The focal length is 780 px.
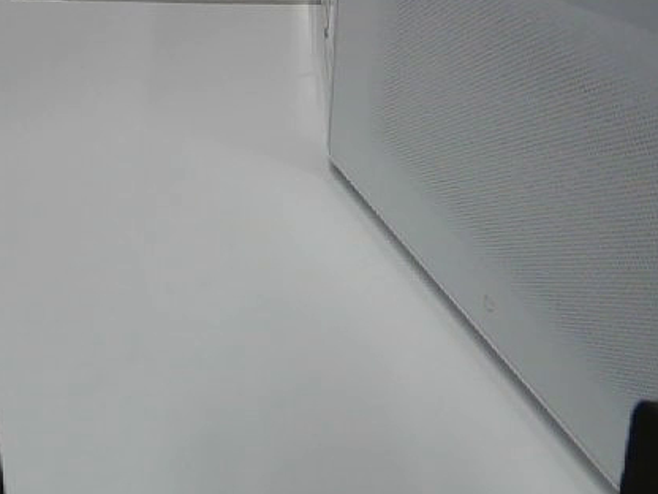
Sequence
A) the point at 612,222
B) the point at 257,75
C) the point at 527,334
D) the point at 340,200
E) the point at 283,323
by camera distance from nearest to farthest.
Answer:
the point at 612,222, the point at 527,334, the point at 283,323, the point at 340,200, the point at 257,75

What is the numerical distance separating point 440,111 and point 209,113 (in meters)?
0.226

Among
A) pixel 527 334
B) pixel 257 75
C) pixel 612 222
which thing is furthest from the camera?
pixel 257 75

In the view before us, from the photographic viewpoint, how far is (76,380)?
41.4 centimetres

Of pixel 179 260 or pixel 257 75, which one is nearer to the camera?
pixel 179 260

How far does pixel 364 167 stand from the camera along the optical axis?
498 millimetres

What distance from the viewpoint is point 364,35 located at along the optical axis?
0.444m

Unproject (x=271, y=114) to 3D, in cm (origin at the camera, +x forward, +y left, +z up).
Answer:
(57.2, 4.2, 9.7)

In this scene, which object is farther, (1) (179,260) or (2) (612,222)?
(1) (179,260)

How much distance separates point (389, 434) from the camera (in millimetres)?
397

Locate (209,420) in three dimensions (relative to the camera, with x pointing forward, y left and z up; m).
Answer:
(0.399, 0.061, -0.089)

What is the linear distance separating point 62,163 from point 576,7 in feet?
1.186

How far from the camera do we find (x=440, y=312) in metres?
0.451

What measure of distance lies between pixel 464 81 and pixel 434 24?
3.3 cm

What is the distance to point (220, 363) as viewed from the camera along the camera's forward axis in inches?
16.67

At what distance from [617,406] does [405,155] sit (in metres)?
0.177

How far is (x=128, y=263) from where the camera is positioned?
472mm

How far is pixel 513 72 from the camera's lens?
0.341 meters

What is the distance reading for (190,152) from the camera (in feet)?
1.778

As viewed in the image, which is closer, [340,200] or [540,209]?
[540,209]

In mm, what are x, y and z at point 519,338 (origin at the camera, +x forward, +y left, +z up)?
(407, -99, -47)

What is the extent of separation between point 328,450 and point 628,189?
190 millimetres
